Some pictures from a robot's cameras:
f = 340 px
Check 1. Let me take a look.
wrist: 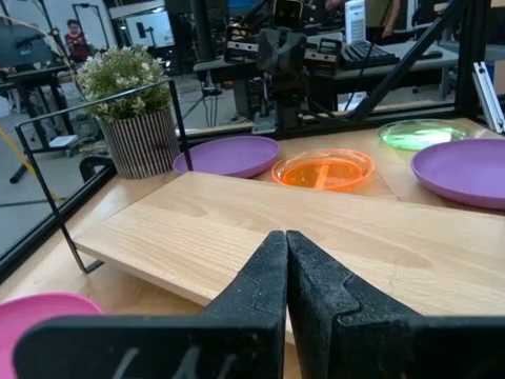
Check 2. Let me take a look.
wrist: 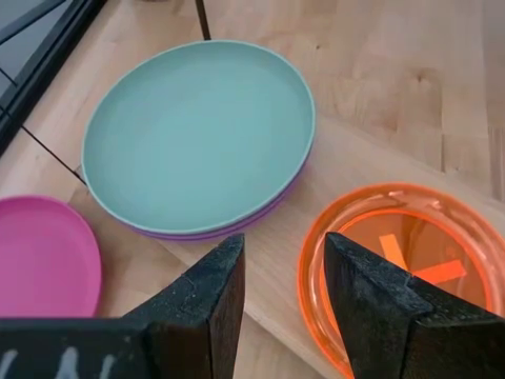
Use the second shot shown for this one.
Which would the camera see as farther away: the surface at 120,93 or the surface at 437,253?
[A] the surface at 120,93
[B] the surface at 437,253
[A]
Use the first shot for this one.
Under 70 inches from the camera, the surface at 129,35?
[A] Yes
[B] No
[B]
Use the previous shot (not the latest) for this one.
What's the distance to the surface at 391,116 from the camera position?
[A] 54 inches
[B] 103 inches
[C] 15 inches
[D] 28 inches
[D]
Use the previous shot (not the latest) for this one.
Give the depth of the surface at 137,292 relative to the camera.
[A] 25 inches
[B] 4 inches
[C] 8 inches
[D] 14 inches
[D]
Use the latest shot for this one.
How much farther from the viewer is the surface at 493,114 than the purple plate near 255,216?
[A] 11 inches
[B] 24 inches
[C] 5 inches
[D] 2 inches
[C]
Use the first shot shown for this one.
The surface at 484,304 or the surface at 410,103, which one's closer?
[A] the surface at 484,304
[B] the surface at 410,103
[A]
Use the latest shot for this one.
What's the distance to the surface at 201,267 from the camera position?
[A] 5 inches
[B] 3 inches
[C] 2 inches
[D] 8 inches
[B]
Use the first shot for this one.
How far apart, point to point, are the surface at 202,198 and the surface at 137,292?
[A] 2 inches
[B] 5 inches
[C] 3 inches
[B]
